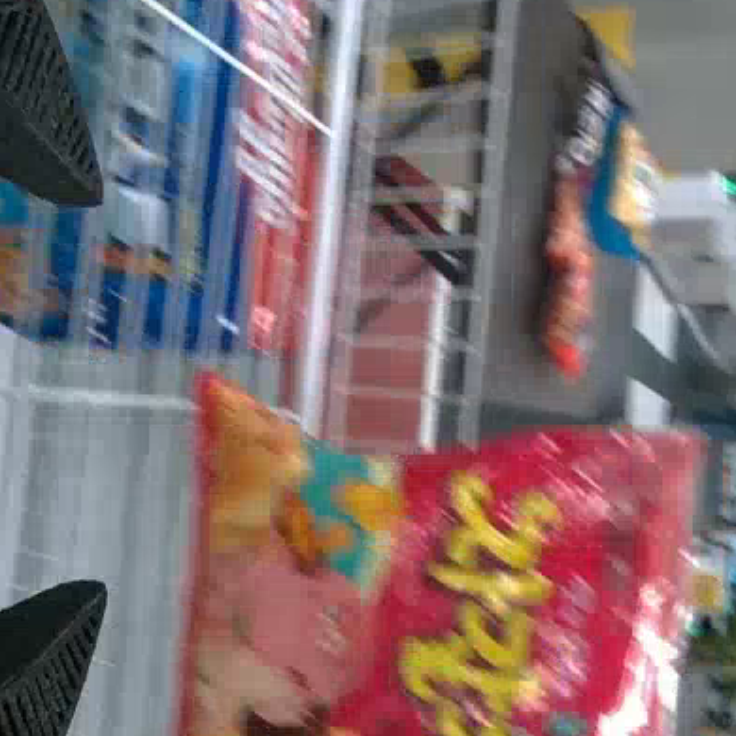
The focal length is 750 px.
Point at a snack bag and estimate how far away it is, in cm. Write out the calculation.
Position in the image: (455, 625)
Endpoints: (193, 583), (679, 644)
Apparent size = sqrt((679 - 193)^2 + (644 - 583)^2) = 490 px
Actual size ≈ 20.4 cm
Depth = focal length * actual size / apparent size = 750 * 20.4 / 490 = 31.2 cm
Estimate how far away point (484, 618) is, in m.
0.28
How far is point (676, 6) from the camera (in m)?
1.49
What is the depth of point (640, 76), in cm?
166.3
